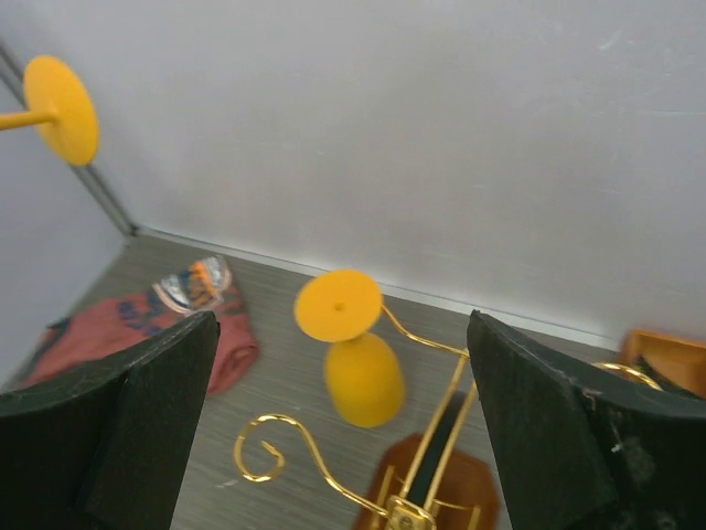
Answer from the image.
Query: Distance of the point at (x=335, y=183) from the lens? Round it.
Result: 23 in.
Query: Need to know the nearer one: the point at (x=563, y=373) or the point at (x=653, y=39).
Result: The point at (x=563, y=373).
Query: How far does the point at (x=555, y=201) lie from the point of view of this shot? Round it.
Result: 18 in.
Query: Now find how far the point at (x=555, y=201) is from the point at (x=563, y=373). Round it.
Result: 17 in.
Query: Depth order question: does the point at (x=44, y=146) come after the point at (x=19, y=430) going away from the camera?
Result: Yes.
